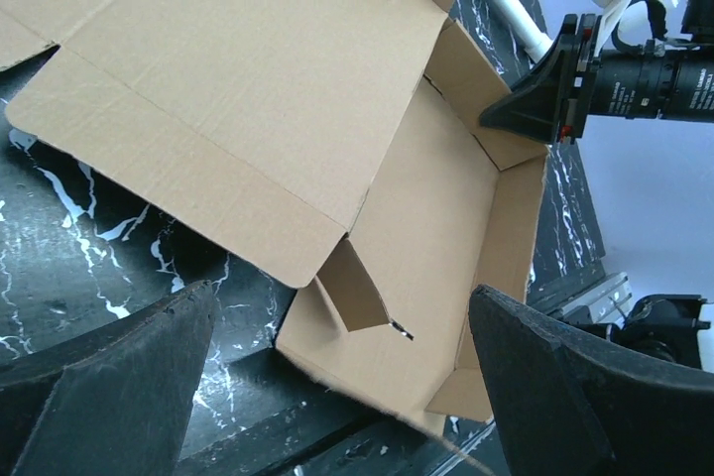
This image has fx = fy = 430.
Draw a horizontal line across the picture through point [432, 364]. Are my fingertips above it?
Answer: Yes.
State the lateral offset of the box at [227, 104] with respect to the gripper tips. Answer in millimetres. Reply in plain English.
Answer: The off-center distance of the box at [227, 104] from the gripper centerline is 65mm left.
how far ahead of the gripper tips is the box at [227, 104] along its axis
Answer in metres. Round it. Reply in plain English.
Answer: Looking down the gripper's axis, the fingertips are behind the box at [227, 104] by 0.13m.
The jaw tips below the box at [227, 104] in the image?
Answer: Yes.
